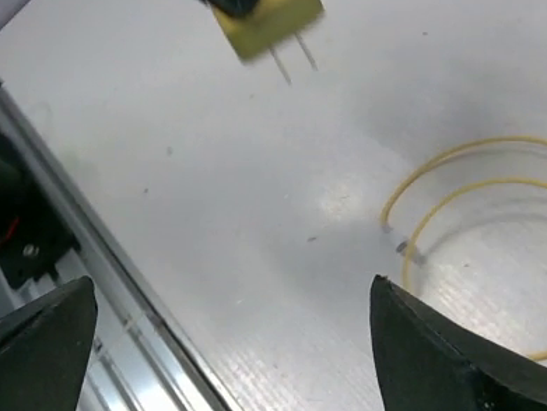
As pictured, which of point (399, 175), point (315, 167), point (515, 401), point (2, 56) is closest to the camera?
point (515, 401)

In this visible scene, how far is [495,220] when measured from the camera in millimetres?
332

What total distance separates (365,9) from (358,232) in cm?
20.2

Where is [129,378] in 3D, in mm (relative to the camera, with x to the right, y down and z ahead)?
(-102, 122, 379)

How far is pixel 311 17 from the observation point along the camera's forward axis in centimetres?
23.8

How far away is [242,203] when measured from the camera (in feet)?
1.35

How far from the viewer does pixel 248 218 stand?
1.324ft

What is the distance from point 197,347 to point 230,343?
2.5cm

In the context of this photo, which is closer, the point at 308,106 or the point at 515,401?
the point at 515,401

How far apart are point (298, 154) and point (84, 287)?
11.34 inches

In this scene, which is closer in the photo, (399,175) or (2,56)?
(399,175)

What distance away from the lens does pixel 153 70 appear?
1.738 feet

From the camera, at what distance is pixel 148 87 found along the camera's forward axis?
0.52m

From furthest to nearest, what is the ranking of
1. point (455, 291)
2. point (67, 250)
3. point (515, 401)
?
point (67, 250), point (455, 291), point (515, 401)

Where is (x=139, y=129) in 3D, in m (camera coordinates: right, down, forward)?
(-0.123, -0.069, 0.498)

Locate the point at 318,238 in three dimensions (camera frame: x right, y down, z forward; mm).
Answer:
(30, 22, 373)

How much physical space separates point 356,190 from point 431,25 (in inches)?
5.73

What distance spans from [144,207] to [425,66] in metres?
0.24

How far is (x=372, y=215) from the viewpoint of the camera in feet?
1.20

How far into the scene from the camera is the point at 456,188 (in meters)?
0.35

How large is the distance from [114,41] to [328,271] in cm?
37.2

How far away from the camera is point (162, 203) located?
1.458ft

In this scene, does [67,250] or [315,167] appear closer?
[315,167]
